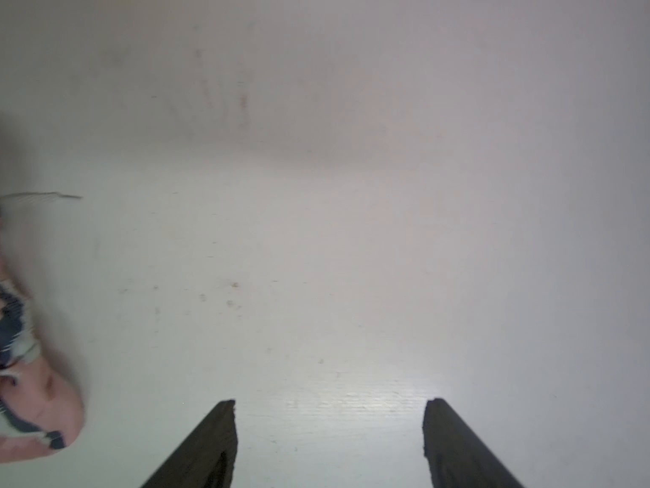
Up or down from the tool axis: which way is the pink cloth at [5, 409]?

Down

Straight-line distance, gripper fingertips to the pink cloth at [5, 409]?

About 25.3 centimetres

